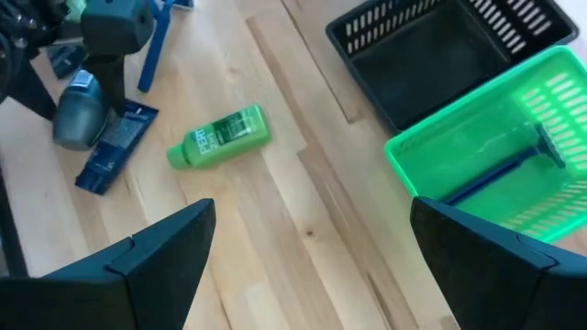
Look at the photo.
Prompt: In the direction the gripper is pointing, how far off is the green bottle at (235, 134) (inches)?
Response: 6.6 in

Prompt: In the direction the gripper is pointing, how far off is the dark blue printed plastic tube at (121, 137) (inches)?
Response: 7.7 in

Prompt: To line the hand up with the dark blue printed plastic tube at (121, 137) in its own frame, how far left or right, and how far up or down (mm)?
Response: left 184 mm, then down 25 mm

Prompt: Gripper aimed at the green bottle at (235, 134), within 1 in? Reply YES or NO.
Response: NO

